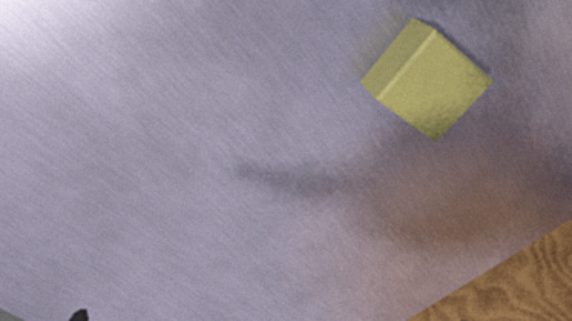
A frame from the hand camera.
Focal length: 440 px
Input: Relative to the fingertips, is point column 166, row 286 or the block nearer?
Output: The block
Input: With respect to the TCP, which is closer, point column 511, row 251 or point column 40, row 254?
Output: Point column 40, row 254
